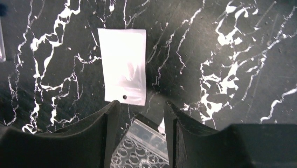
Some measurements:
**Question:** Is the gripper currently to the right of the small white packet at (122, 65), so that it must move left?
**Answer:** yep

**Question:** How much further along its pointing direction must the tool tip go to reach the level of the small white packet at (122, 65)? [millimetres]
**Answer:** 65 millimetres

